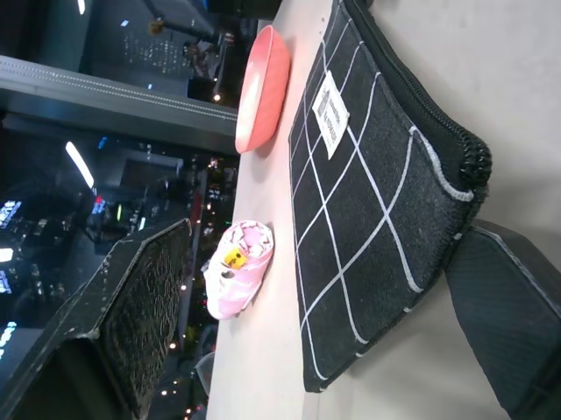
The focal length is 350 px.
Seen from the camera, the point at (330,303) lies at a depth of 0.14 m.
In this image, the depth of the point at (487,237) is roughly 0.07 m.
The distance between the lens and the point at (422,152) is 0.09 m.
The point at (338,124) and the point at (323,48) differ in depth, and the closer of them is the point at (338,124).
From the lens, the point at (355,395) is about 0.16 m away.
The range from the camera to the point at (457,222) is 0.08 m.
